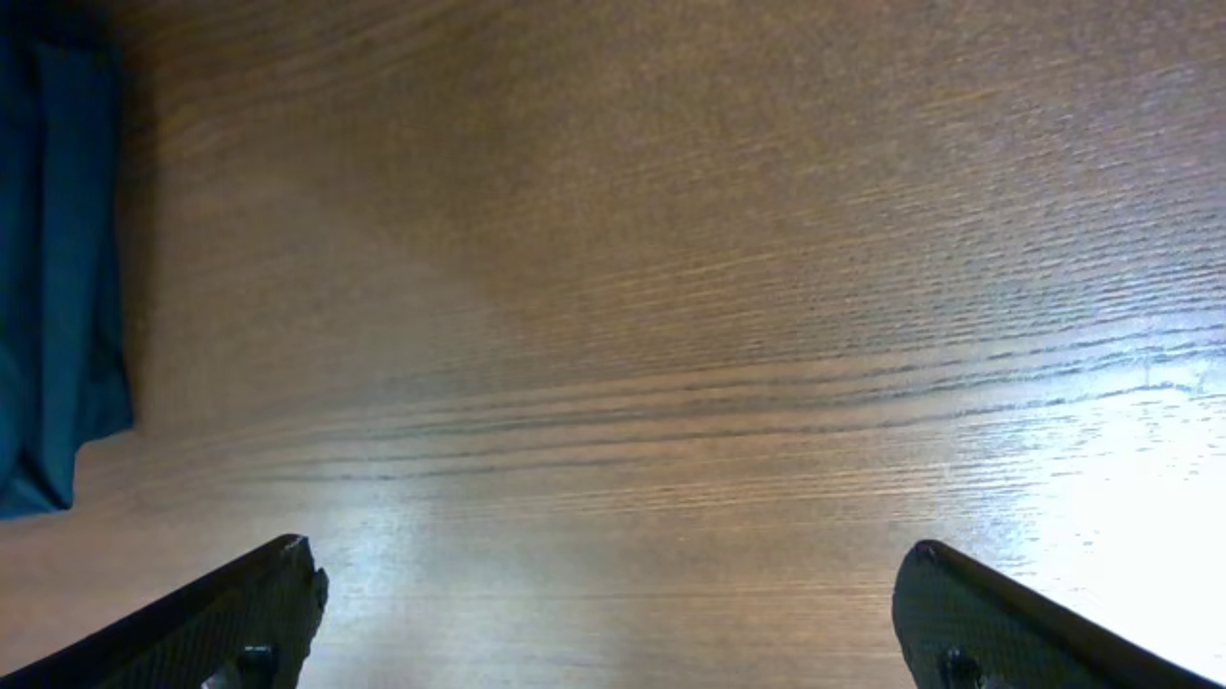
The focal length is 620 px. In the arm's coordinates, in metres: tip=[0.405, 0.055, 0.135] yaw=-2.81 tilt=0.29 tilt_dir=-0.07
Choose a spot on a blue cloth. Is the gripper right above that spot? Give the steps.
Blue cloth: at (66, 402)
Where the gripper would land: (716, 319)
Error right in the picture ≈ -0.300 m
Error up in the picture ≈ -0.055 m
Picture right, in the arm's axes = (cos(yaw), sin(yaw)) = (cos(-2.81), sin(-2.81)) = (-0.946, -0.326)
Picture up, in the arm's axes = (-sin(yaw), cos(yaw)) = (0.326, -0.946)
Move = error right × picture right + error up × picture up = -0.300 × (-0.946, -0.326) + (-0.055) × (0.326, -0.946) = (0.266, 0.150) m
New position = tip + move = (0.405, 0.055) + (0.266, 0.150) = (0.671, 0.205) m
Distance to move = √(0.266² + 0.150²) = 0.305 m
Lined up (within 0.02 m)? 0.305 ≥ 0.02, so no
